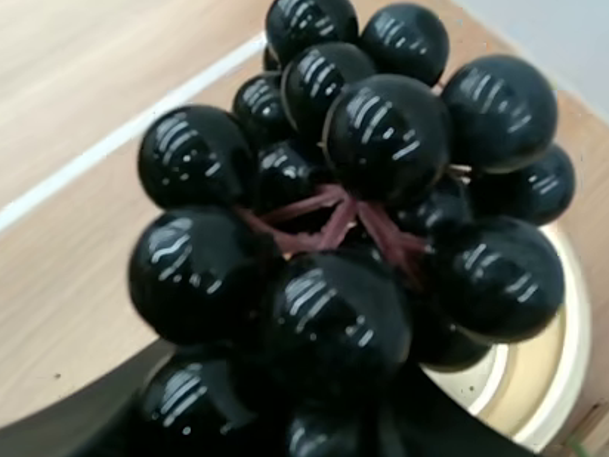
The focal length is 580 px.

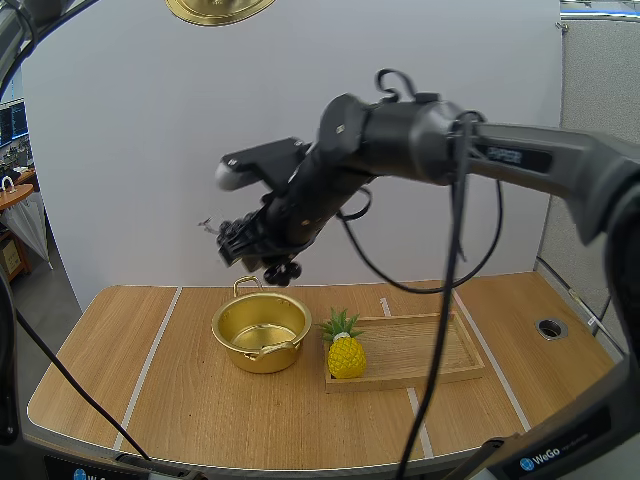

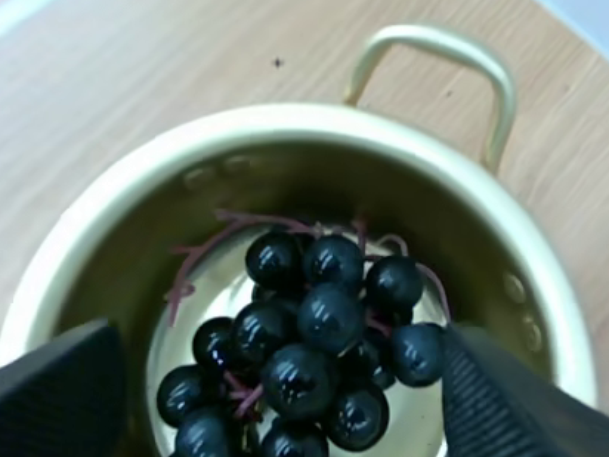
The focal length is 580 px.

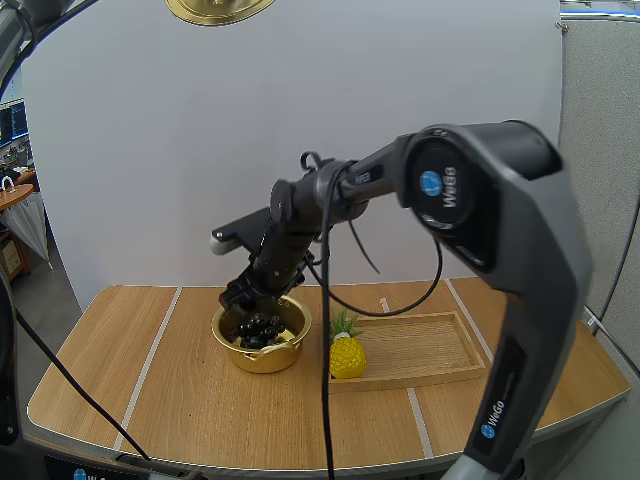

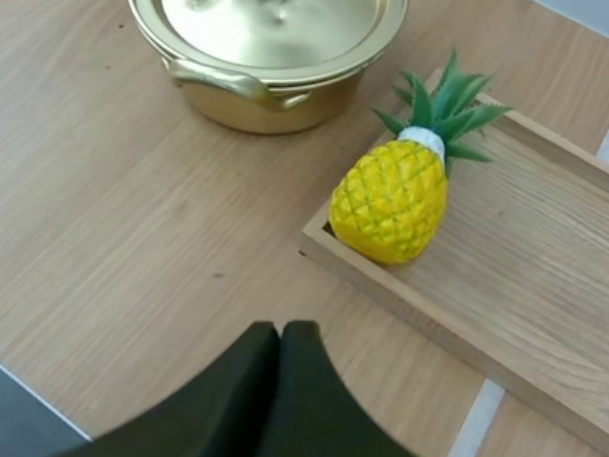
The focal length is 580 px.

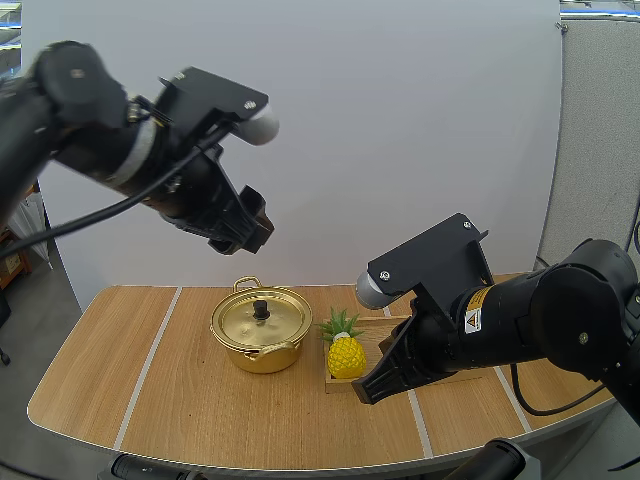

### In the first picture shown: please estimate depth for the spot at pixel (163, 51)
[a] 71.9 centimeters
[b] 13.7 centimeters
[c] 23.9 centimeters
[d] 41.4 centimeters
[d] 41.4 centimeters

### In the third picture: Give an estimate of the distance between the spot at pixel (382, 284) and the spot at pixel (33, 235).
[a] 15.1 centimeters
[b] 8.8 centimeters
[a] 15.1 centimeters

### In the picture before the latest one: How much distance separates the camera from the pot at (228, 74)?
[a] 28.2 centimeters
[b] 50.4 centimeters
[a] 28.2 centimeters

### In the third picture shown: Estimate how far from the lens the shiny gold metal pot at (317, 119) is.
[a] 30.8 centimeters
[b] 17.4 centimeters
[b] 17.4 centimeters

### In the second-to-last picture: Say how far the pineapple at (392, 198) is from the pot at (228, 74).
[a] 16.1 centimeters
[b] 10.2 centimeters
[b] 10.2 centimeters

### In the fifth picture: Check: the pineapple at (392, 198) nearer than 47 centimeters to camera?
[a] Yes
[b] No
[a] Yes

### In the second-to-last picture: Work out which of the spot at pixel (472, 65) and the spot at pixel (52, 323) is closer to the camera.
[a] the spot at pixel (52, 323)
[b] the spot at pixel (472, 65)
[a] the spot at pixel (52, 323)

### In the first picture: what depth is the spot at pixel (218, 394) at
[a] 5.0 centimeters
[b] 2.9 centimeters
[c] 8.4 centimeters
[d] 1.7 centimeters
[c] 8.4 centimeters

